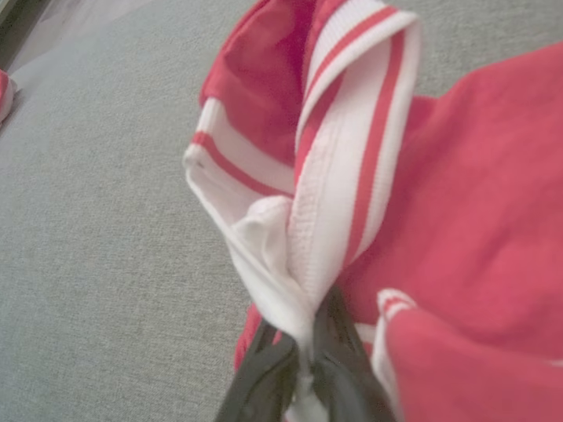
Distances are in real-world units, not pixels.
Measured point to point, the spot at pixel [247, 413] and the spot at pixel [433, 201] are 90 mm apart.
The spot at pixel [185, 258] appears at a camera distance of 188 mm.
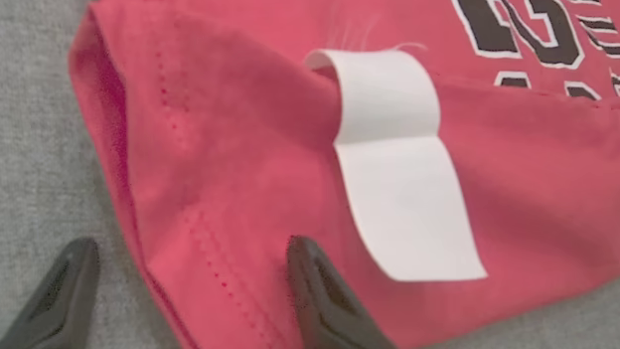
Measured point to point, the spot at pixel [44, 197] and the spot at pixel [274, 246] are 53 mm apart.
The spot at pixel [281, 155] appears at a camera distance of 124 mm.
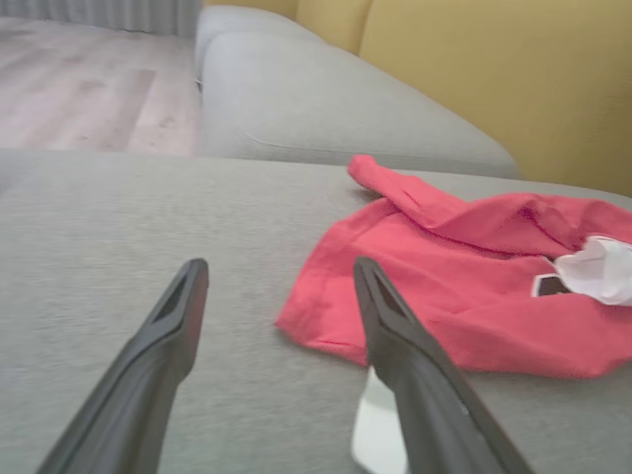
Measured point to point, the spot at pixel [226, 19] and the spot at pixel [268, 141] are 1398 mm apart.
The spot at pixel [575, 293] appears at a camera distance of 246 mm.
